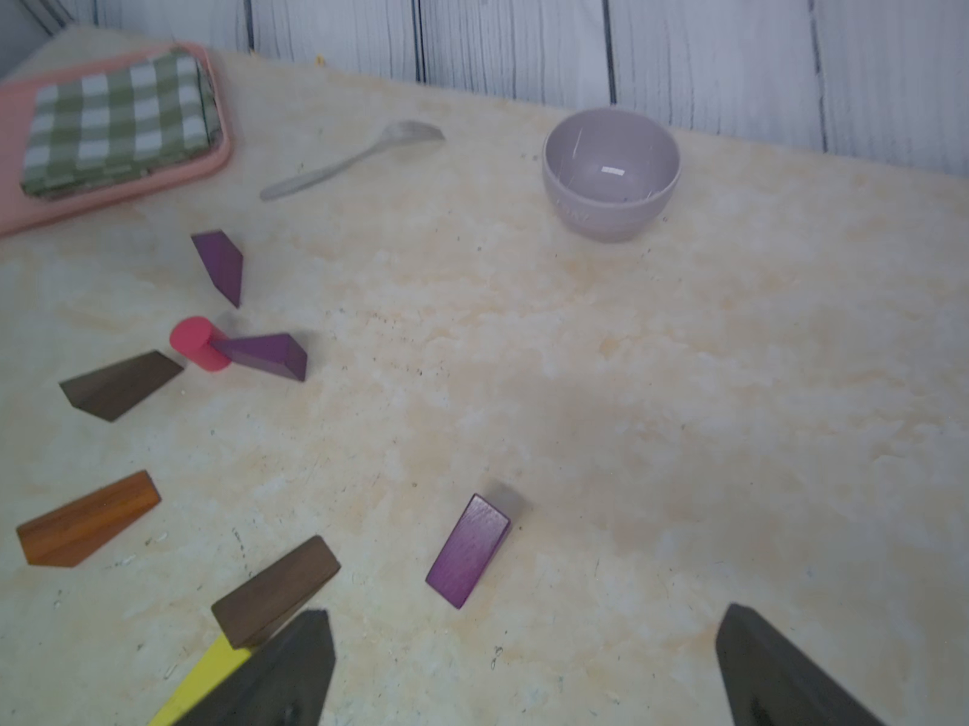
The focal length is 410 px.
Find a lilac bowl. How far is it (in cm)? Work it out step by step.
Location: (611, 162)
Edge pixels: (544, 146), (669, 198)
Apparent size = √((669 − 544)² + (198 − 146)²) = 135 px
Physical size ≈ 11.1 cm
Depth = focal length × physical size ÷ apparent size = 410 × 11.1 ÷ 135 = 33.7 cm
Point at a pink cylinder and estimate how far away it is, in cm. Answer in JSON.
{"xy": [192, 336], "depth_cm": 29.9}
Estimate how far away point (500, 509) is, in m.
0.280
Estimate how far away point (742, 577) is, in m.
0.262
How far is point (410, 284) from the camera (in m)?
0.354
